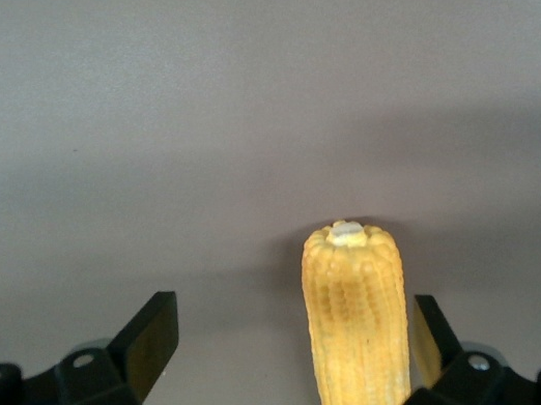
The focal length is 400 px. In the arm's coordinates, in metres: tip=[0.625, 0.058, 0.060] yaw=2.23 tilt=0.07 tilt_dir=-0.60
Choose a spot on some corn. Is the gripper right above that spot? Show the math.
Corn: pixel (350, 260)
Going straight down, the gripper lands at: (305, 274)
Gap right in the image ≈ 0.022 m
Gap up in the image ≈ 0.008 m
Image right, in the arm's axes = (cos(yaw), sin(yaw)) = (cos(2.23), sin(2.23)) = (-0.612, 0.790)
Image up, in the arm's axes = (-sin(yaw), cos(yaw)) = (-0.790, -0.612)
Move = gap right × image right + gap up × image up = 0.022 × (-0.612, 0.790) + 0.008 × (-0.790, -0.612) = (-0.020, 0.012) m
Target = tip + move = (0.625, 0.058) + (-0.020, 0.012) = (0.605, 0.070) m
Distance to move = √((-0.020)² + 0.012²) = 0.023 m
Lined up (within 0.02 m)? 0.023 ≥ 0.02, so no
